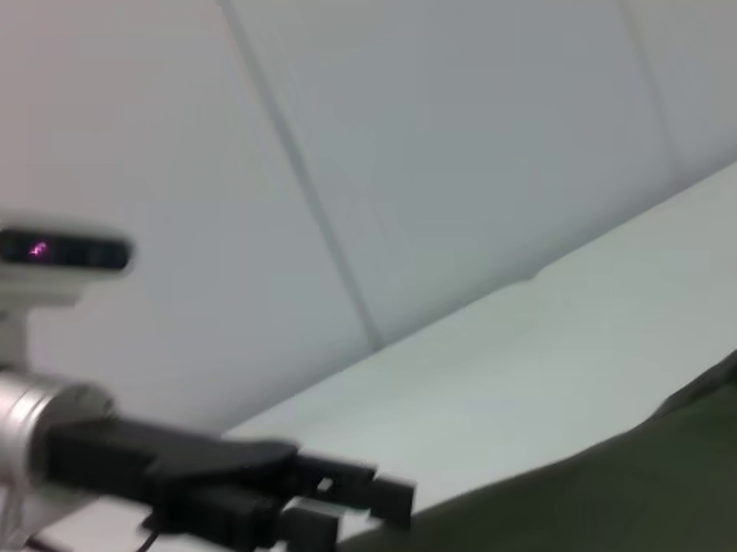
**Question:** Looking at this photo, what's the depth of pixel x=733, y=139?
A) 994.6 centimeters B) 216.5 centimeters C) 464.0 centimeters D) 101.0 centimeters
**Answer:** D)

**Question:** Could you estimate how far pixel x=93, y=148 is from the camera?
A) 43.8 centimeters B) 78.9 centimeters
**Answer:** B)

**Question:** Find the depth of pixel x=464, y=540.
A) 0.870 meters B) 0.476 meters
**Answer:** B)

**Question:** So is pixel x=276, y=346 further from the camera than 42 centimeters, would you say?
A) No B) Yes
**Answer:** B)

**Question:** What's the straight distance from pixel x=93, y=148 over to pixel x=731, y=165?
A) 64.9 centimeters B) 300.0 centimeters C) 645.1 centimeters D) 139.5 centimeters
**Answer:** A)

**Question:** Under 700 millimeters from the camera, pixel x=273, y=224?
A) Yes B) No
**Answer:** B)

